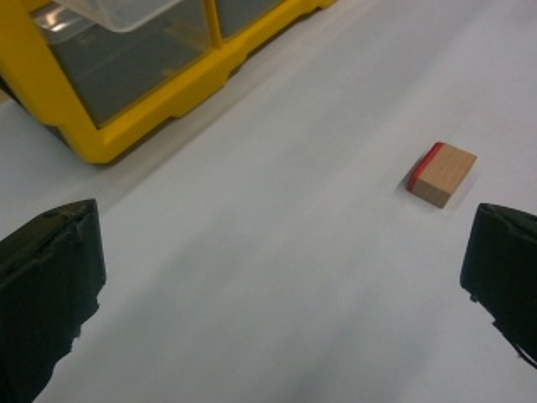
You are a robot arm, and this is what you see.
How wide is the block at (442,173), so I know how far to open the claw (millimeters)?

24

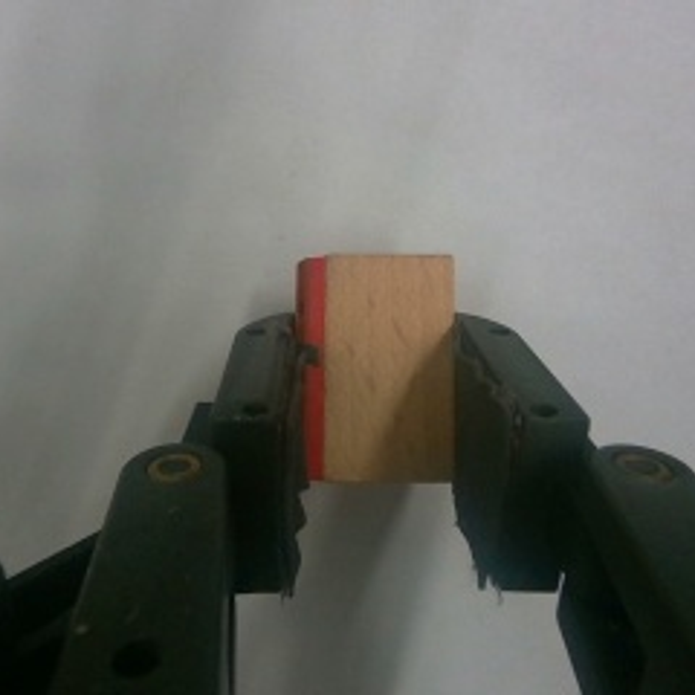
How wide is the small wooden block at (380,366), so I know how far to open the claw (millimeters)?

20

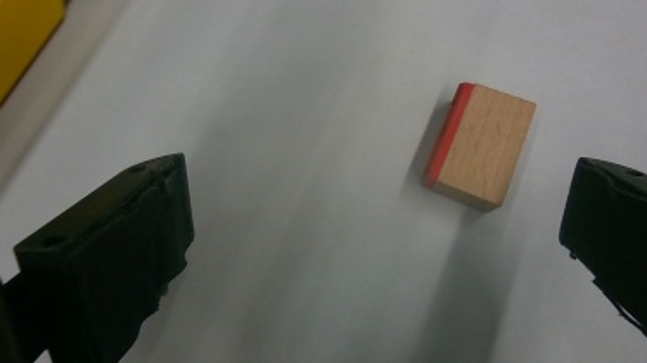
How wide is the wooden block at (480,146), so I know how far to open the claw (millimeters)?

25

